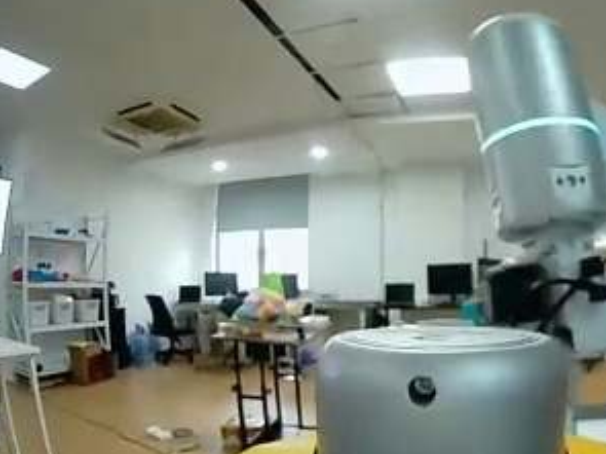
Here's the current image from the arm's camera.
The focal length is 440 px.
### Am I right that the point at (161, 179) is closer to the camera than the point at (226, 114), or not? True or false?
false

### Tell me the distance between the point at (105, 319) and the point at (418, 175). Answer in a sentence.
The distance separating the point at (105, 319) and the point at (418, 175) is roughly 13 ft.

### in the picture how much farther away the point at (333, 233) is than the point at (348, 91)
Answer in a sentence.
The depth offset of the point at (333, 233) relative to the point at (348, 91) is 5 ft.

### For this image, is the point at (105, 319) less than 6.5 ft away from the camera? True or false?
false

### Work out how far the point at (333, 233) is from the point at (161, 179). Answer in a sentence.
Measured point to point, the point at (333, 233) and the point at (161, 179) are 8 ft apart.

